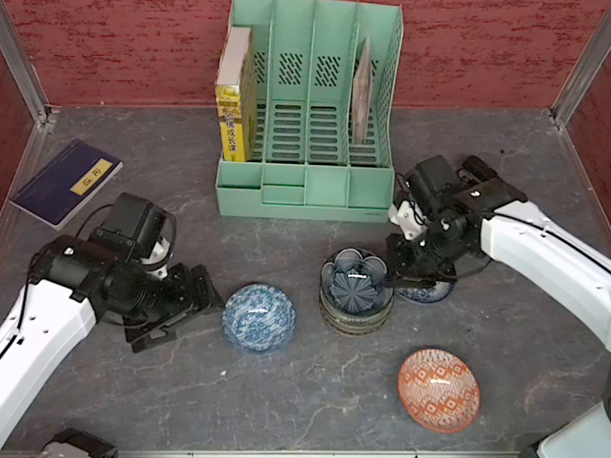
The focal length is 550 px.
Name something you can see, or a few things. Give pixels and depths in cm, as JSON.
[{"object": "orange patterned bowl", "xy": [437, 387], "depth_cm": 84.1}, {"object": "pink thin book", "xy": [362, 78], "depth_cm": 102.8}, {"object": "navy blue notebook", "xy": [62, 184], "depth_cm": 109.2}, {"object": "green desk file organizer", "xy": [325, 71], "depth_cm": 118.2}, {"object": "yellow book", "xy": [235, 80], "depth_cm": 90.6}]
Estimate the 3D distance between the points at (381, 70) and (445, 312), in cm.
50.8
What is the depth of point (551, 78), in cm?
120.9
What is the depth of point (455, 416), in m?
0.805
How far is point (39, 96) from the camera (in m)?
1.226
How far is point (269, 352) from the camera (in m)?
0.869
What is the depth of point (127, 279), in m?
0.569
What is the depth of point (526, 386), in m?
0.858
